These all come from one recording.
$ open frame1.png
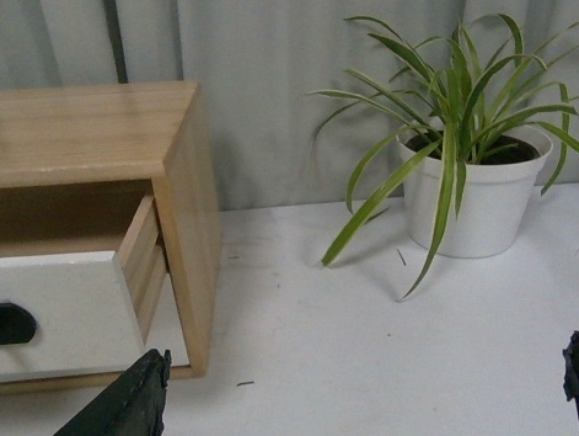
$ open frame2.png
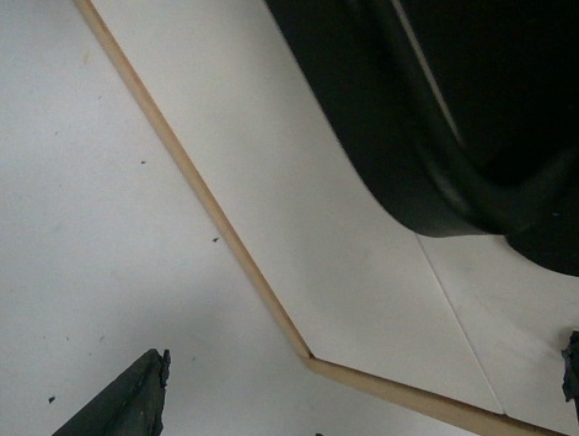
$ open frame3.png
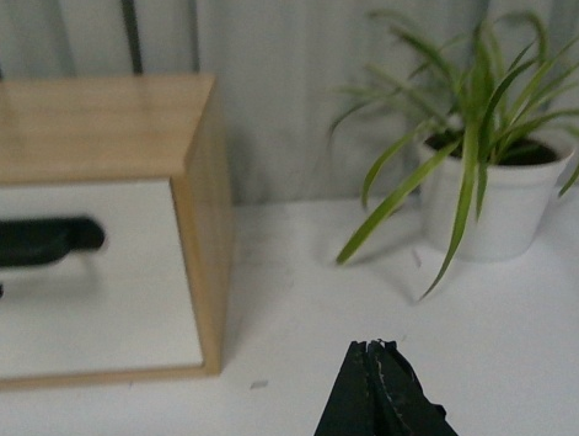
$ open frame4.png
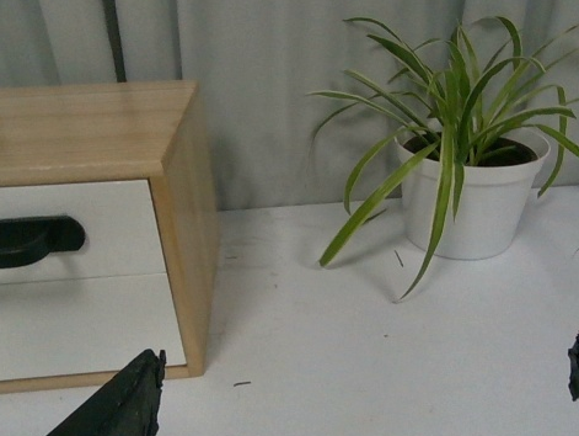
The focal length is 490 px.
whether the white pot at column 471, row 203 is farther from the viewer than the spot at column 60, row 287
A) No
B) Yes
B
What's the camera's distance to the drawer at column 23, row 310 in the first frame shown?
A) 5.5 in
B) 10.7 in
B
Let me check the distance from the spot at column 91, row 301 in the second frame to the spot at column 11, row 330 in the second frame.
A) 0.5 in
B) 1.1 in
B
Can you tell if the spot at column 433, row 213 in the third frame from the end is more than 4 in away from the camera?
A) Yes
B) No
B
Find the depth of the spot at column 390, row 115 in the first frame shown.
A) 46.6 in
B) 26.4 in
B
